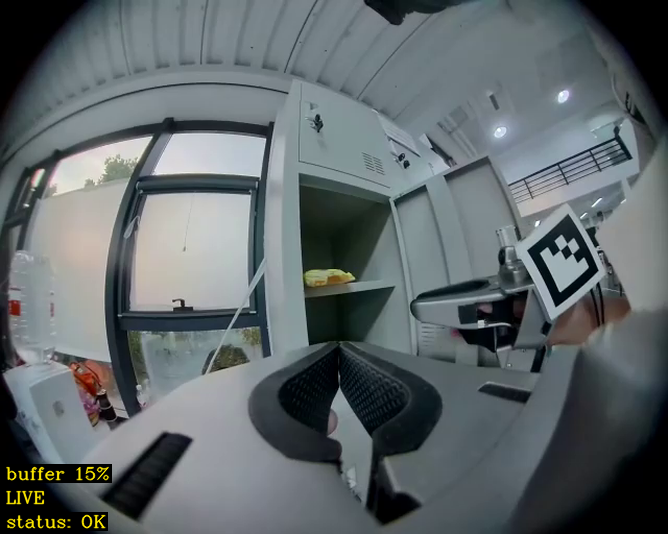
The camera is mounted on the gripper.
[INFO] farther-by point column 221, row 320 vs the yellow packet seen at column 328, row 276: 42.8 cm
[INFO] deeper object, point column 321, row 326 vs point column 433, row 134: point column 433, row 134
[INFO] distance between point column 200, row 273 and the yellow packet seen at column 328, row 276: 85.0 cm
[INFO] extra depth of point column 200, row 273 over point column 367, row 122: 27.8 cm
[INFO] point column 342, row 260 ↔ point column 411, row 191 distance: 37.4 cm
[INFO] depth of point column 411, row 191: 33.5 cm
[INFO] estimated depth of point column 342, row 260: 64.0 cm
